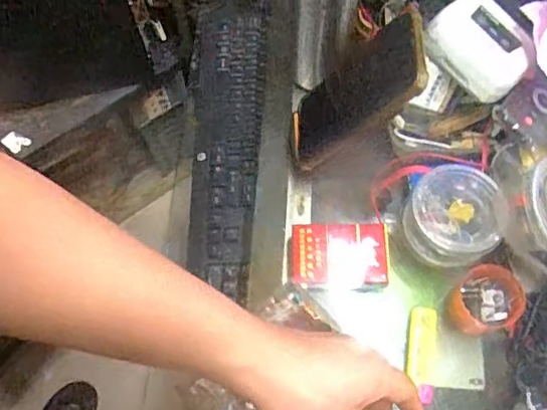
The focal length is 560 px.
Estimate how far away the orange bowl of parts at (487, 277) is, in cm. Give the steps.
Edges: (445, 299), (526, 299)
Actual span ≈ 7.0 cm
Span in the image = 526 - 445 = 81 px
Distance from the camera = focal length × actual span / span in the image = 560 × 7.0 / 81 = 48.4 cm
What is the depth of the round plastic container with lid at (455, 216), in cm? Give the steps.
Edges: (402, 217), (508, 217)
Actual span ≈ 9.0 cm
Span in the image = 508 - 402 = 106 px
Distance from the camera = focal length × actual span / span in the image = 560 × 9.0 / 106 = 47.5 cm
